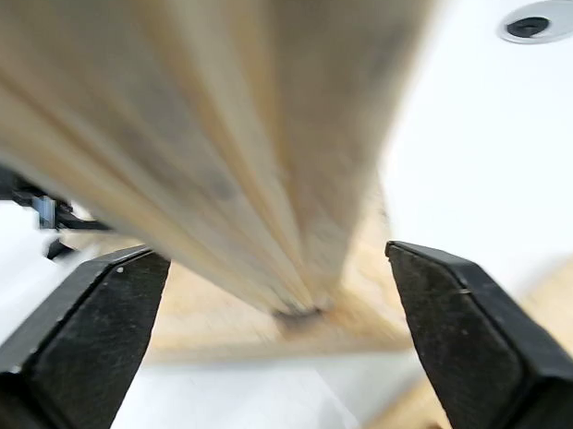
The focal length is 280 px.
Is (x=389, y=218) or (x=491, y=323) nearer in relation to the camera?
(x=491, y=323)

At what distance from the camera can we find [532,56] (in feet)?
0.67

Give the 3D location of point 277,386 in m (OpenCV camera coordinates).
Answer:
(-0.005, 0.090, 0.141)

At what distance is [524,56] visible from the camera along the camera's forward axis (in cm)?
20.9

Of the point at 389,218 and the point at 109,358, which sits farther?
the point at 389,218

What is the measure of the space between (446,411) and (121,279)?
86 mm

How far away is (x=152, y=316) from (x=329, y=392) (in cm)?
9.6

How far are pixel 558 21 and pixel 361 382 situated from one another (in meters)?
0.29

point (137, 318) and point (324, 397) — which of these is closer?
point (137, 318)

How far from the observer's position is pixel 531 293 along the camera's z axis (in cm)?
12.4

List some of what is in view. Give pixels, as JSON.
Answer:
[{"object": "leg", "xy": [267, 150]}]

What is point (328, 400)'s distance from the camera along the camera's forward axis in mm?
129

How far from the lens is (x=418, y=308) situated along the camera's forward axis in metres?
0.08

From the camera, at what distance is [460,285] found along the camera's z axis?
6.3cm

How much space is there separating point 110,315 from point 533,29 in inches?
12.67

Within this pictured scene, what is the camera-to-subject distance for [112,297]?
6.6cm

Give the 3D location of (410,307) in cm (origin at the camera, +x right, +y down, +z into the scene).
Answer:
(3.7, 2.8, 8.3)

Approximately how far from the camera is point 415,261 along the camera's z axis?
0.08 m
